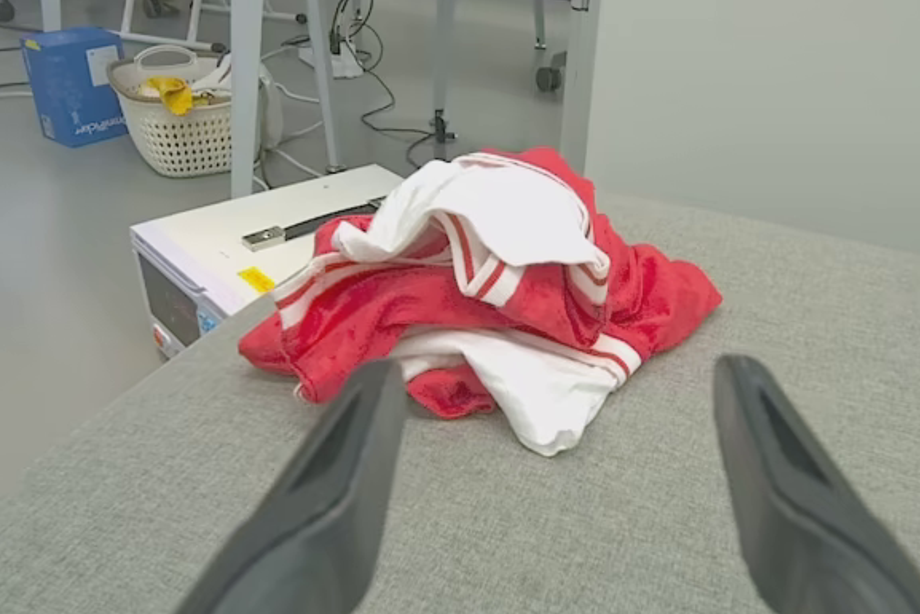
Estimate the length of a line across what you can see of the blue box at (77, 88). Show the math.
Physical span ≈ 19.0 cm
Endpoints: (69, 30), (86, 143)
Apparent span = √((86 - 69)² + (143 - 30)²) = 114 px
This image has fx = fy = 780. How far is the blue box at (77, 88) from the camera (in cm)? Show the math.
Distance from the camera = focal length × physical span / apparent span = 780 × 19.0 / 114 = 130.0 cm
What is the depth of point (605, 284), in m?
0.291
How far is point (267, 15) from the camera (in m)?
2.164
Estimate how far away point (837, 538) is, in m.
0.077
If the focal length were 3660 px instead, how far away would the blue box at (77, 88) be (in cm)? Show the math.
Distance from the camera = focal length × physical span / apparent span = 3660 × 19.0 / 114 = 610.0 cm
